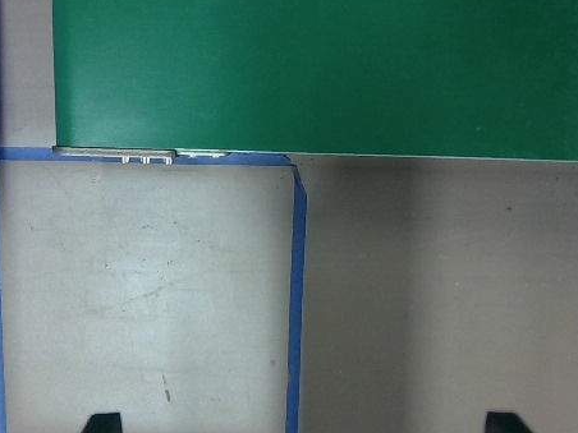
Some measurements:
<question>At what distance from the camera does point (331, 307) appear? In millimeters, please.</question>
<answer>474 millimeters from the camera.</answer>
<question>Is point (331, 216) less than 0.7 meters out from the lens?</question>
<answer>Yes.</answer>
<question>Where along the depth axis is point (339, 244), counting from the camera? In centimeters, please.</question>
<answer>46.6 centimeters, roughly.</answer>
